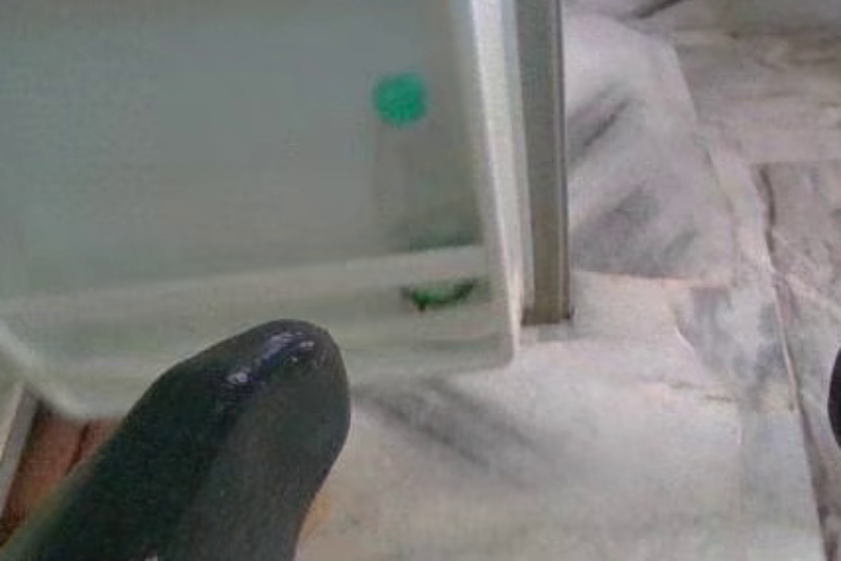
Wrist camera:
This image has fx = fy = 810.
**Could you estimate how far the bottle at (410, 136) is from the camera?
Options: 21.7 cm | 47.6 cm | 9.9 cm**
47.6 cm

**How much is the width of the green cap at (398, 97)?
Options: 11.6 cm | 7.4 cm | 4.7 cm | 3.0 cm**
3.0 cm

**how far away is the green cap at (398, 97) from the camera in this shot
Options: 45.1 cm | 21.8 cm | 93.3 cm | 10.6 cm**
45.1 cm

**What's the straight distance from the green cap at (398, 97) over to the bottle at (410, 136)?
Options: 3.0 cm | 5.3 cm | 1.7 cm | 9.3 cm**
3.0 cm

